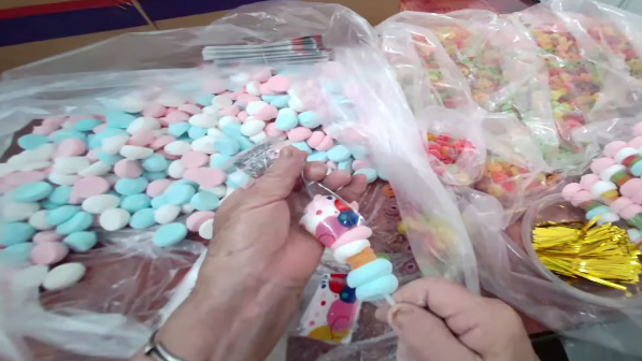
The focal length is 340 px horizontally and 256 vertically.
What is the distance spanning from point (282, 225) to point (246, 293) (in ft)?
0.153

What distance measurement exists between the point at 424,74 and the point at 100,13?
40.7 cm

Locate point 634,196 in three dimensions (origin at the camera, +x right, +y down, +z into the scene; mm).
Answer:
(289, 30, 267)

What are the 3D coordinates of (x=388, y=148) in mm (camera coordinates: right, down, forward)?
(63, -38, 323)

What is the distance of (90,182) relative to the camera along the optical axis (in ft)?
1.380

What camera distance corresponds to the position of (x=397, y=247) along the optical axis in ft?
1.127

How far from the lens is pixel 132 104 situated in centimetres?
42.7

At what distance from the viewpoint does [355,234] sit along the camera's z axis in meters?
0.243

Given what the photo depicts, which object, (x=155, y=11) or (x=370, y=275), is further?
(x=155, y=11)

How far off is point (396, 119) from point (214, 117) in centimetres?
22.1

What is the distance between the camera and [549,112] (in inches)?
14.91

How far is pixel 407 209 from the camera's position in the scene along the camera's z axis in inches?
12.92

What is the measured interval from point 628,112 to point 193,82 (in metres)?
0.569

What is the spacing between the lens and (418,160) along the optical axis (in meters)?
0.306

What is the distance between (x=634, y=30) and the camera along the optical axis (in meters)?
0.370

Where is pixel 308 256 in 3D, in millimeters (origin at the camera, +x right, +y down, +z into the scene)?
(-4, 60, 244)

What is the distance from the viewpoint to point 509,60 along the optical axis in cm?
41.1

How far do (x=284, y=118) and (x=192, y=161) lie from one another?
0.109 metres

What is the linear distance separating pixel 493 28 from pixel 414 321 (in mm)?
476
